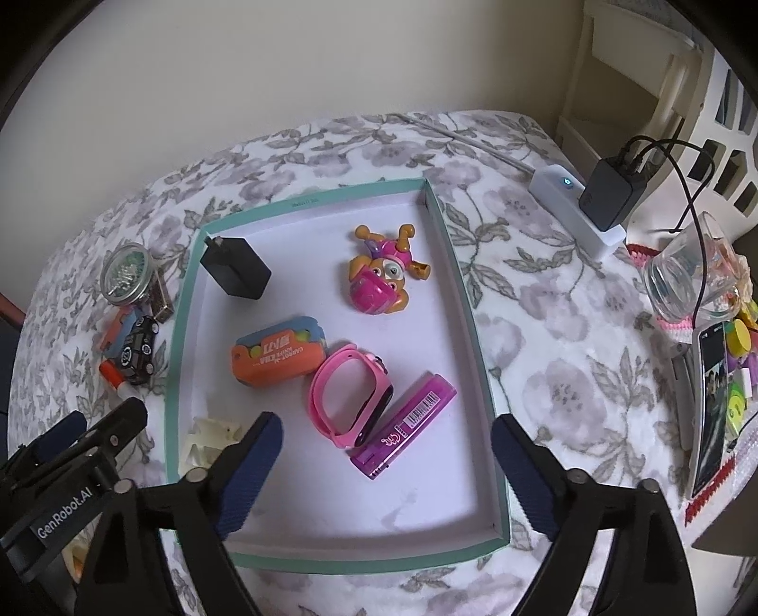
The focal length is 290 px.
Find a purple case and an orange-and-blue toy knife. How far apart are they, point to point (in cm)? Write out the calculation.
Purple case: pixel (402, 429), depth ≈ 17.5 cm
Orange-and-blue toy knife: pixel (279, 353), depth ≈ 18.8 cm
Offset in the image plane ≈ 9.4 cm
Depth offset = 18.8 - 17.5 = 1.3 cm
Straight-line distance = sqrt(offset in the image plane^2 + depth offset^2) = sqrt(9.4^2 + 1.3^2) = 9.5 cm
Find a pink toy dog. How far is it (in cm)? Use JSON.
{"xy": [381, 272], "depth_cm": 19.1}
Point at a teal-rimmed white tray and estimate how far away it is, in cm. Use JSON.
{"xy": [442, 331], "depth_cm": 21.0}
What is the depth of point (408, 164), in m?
0.292
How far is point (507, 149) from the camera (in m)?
0.303
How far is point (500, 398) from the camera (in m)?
0.191
